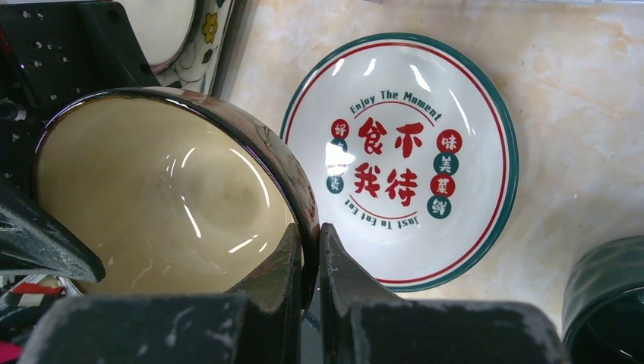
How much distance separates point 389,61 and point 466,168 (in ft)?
0.324

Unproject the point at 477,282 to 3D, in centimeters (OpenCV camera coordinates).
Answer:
(11.6, 7.4, 24.5)

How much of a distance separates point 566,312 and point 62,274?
9.37 inches

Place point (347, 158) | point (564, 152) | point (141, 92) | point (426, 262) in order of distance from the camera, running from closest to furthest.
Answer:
1. point (141, 92)
2. point (564, 152)
3. point (426, 262)
4. point (347, 158)

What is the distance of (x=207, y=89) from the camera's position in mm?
368

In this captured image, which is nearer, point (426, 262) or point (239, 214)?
point (239, 214)

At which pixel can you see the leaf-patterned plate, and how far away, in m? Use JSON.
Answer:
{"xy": [209, 31], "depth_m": 0.369}

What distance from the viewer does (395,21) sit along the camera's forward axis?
0.257 metres

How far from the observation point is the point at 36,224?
0.126 metres

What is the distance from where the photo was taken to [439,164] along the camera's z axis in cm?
24.5

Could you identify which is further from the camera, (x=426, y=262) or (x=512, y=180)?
(x=426, y=262)

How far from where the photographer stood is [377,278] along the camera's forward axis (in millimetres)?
272

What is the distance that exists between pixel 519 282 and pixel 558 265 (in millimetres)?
28

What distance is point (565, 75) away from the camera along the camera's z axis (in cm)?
20.0

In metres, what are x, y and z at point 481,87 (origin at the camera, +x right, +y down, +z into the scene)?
(0.101, -0.061, 0.207)

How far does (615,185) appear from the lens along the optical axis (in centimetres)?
19.2

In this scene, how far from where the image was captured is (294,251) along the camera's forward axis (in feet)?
0.350

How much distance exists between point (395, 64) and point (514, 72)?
3.19 inches
